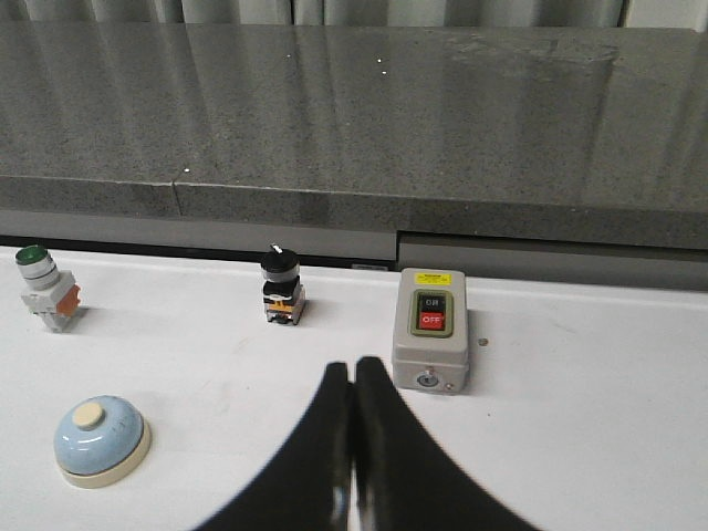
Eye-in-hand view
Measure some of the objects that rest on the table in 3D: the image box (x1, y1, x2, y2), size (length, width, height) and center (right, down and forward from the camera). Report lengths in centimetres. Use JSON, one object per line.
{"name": "light blue round button", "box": [54, 396, 144, 476], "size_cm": [5.6, 4.3, 4.3], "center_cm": [-17.7, 12.4, 38.9]}

